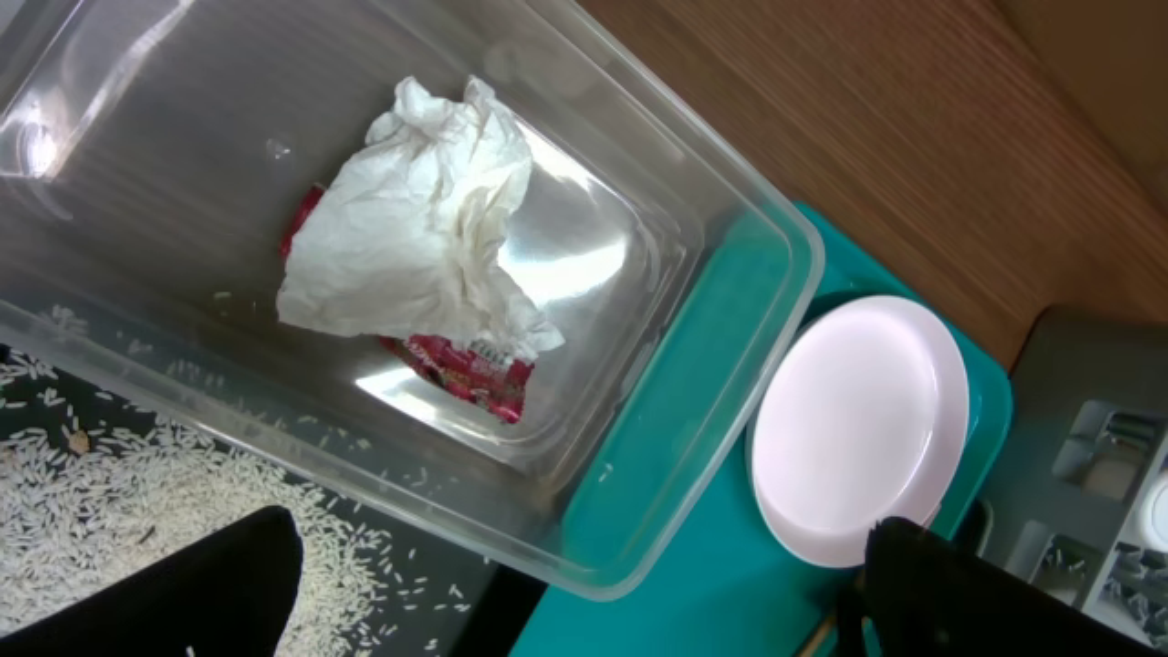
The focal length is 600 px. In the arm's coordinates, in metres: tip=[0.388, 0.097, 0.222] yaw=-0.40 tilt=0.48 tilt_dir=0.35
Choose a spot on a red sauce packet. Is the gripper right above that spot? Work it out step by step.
Red sauce packet: pixel (477, 375)
Where the gripper would land: (440, 351)
Gap right in the image ≈ 0.017 m
Gap up in the image ≈ -0.012 m
Image right, in the arm's axes = (cos(yaw), sin(yaw)) = (cos(-0.40), sin(-0.40)) = (0.921, -0.389)
Image up, in the arm's axes = (-sin(yaw), cos(yaw)) = (0.389, 0.921)
Move = gap right × image right + gap up × image up = 0.017 × (0.921, -0.389) + (-0.012) × (0.389, 0.921) = (0.011, -0.018) m
Target = tip + move = (0.388, 0.097) + (0.011, -0.018) = (0.399, 0.079) m
Length of the move = √(0.011² + (-0.018)²) = 0.021 m
Lined up (within 0.02 m)? 0.021 ≥ 0.02, so no
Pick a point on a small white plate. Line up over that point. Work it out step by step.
Small white plate: pixel (858, 429)
Where the gripper would land: (440, 351)
Gap right in the image ≈ 0.291 m
Gap up in the image ≈ -0.078 m
Image right, in the arm's axes = (cos(yaw), sin(yaw)) = (cos(-0.40), sin(-0.40)) = (0.921, -0.389)
Image up, in the arm's axes = (-sin(yaw), cos(yaw)) = (0.389, 0.921)
Move = gap right × image right + gap up × image up = 0.291 × (0.921, -0.389) + (-0.078) × (0.389, 0.921) = (0.238, -0.185) m
Target = tip + move = (0.388, 0.097) + (0.238, -0.185) = (0.626, -0.088) m
Length of the move = √(0.238² + (-0.185)²) = 0.301 m
Lined up before the move (within 0.02 m)? 0.301 ≥ 0.02, so no
